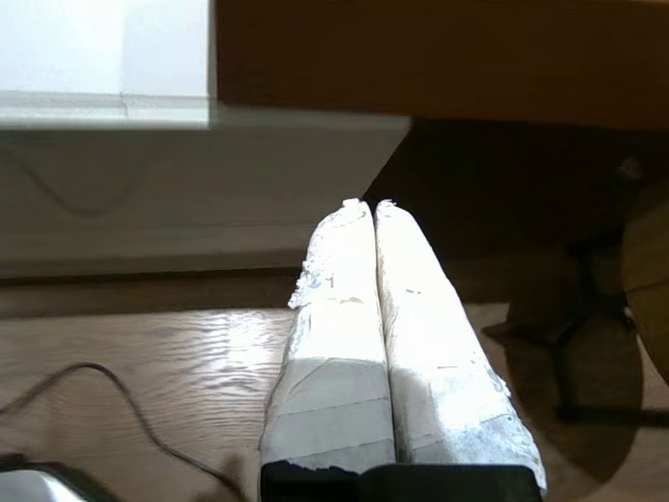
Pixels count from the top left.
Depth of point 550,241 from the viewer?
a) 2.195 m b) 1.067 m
b
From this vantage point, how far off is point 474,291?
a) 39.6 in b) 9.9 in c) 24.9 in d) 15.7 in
a
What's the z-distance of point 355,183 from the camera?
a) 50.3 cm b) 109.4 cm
a
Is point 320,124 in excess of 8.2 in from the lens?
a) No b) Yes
b
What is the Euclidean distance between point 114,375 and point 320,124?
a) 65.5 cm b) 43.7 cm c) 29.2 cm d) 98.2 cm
a
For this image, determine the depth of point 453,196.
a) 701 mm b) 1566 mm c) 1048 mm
c
